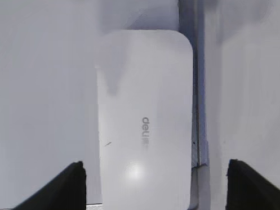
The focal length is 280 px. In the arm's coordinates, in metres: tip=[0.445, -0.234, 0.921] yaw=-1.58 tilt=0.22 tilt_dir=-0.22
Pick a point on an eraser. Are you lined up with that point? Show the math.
Eraser: at (144, 140)
Where the gripper would land: (149, 142)
Offset right in the picture ≈ -0.003 m
Offset up in the picture ≈ 0.001 m
Picture right, in the arm's axes = (cos(yaw), sin(yaw)) = (cos(-1.58), sin(-1.58)) = (-0.009, -1.000)
Picture up, in the arm's axes = (-sin(yaw), cos(yaw)) = (1.000, -0.009)
Move = offset right × picture right + offset up × picture up = -0.003 × (-0.009, -1.000) + 0.001 × (1.000, -0.009) = (0.001, 0.003) m
Target = tip + move = (0.445, -0.234) + (0.001, 0.003) = (0.446, -0.231) m
Distance to move = √(0.001² + 0.003²) = 0.003 m
Lined up (within 0.02 m)? 0.003 < 0.02, so yes
